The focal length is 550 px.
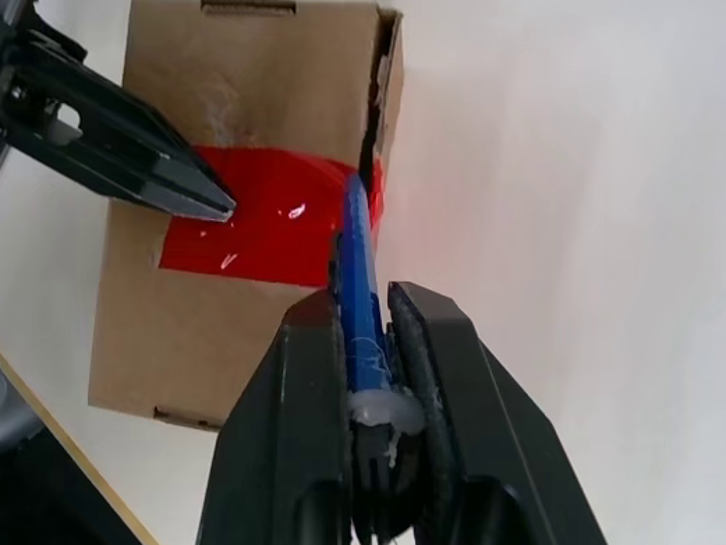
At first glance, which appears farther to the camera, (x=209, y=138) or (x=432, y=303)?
(x=209, y=138)

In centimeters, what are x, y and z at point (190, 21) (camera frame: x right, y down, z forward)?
(-5.2, -7.6, 16.0)

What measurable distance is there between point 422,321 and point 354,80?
0.095 meters

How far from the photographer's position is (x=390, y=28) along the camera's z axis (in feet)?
0.500

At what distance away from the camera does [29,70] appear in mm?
149

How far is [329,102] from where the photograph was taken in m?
0.151

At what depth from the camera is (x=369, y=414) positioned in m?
0.067

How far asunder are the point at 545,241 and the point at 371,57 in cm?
10.8

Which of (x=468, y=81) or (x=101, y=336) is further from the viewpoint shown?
(x=468, y=81)

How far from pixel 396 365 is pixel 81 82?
132 mm

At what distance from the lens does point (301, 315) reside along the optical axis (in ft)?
0.263

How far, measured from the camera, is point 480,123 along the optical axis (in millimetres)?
222

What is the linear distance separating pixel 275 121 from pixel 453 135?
0.305 feet

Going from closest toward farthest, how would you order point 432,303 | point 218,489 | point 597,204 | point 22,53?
point 218,489 < point 432,303 < point 22,53 < point 597,204

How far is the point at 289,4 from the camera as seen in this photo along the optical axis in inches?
5.97

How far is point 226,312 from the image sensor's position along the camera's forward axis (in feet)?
0.499

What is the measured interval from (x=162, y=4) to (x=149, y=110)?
0.124 ft

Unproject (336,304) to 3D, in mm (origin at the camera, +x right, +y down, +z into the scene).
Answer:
(-4, 5, 86)

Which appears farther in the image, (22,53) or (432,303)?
(22,53)

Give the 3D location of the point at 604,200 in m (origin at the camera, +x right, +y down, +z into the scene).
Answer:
(0.093, -0.028, 0.215)

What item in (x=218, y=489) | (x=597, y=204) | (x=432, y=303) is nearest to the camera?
(x=218, y=489)

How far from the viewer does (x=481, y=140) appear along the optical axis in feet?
0.727

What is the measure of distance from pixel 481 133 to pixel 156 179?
0.130m
